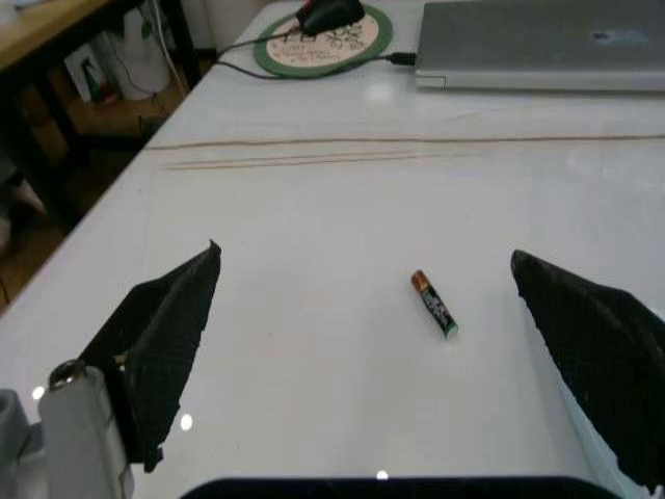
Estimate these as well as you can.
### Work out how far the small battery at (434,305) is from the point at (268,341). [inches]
~4.6 inches

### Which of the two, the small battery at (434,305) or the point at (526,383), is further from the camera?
The small battery at (434,305), by depth.

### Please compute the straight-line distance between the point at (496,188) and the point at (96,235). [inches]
My estimate is 14.8 inches.

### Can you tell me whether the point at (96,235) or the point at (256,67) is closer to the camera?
The nearer one is the point at (96,235).

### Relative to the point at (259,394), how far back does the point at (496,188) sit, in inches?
The point at (496,188) sits 3.0 inches further back.

